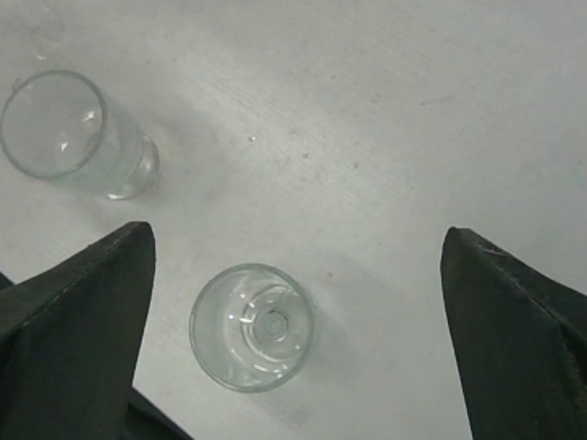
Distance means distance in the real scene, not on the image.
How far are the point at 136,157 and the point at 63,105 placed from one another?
0.065m

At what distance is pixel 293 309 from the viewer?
345 mm

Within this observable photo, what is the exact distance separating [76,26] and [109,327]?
448 mm

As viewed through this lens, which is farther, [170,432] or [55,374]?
[170,432]

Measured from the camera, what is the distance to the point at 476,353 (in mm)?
123

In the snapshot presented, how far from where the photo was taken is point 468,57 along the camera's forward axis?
46.5 cm

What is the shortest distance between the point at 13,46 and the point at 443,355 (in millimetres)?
411

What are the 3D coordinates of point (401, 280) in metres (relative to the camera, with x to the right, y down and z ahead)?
(0.076, 0.042, 0.450)

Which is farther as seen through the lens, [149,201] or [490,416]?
[149,201]

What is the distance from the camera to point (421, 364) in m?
0.441

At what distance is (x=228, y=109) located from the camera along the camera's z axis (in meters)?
0.482

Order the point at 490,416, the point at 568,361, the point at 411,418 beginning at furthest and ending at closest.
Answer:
the point at 411,418 → the point at 490,416 → the point at 568,361

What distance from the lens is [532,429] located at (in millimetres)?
95

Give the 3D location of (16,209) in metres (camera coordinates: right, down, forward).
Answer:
(-0.212, -0.009, 0.493)

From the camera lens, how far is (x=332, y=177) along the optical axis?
46.6cm

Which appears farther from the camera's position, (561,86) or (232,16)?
(232,16)

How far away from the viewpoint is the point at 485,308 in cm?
11.6

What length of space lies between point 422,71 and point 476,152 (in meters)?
0.073

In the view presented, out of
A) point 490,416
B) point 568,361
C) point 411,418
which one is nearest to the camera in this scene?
point 568,361

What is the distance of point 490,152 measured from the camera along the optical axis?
0.454 metres

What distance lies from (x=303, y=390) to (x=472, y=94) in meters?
0.244

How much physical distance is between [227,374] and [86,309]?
246 mm

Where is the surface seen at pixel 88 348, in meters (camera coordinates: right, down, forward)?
(-0.034, 0.021, 0.109)
